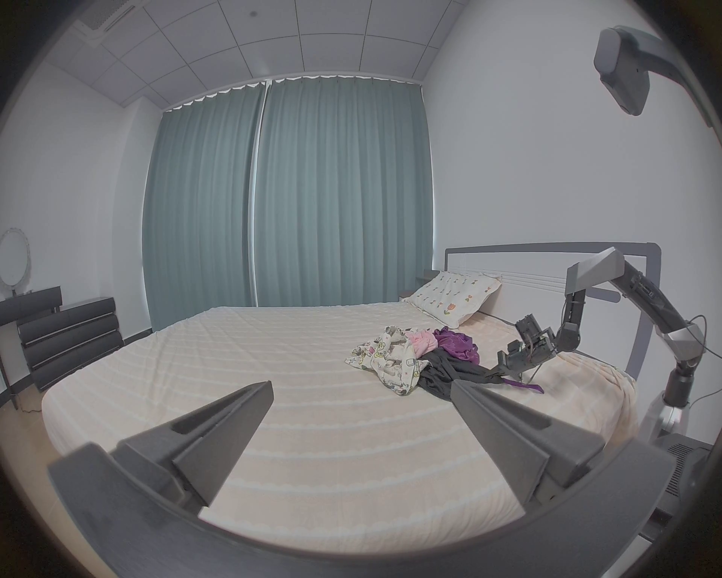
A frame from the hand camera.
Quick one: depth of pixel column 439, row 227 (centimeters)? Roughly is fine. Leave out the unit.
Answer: 175
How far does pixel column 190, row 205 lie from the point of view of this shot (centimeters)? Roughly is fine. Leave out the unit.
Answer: 156
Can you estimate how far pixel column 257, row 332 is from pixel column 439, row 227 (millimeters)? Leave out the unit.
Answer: 1733
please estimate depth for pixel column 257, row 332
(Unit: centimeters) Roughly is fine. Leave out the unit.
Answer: 94
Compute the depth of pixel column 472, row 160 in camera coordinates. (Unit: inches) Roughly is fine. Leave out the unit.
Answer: 45
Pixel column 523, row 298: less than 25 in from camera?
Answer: nope
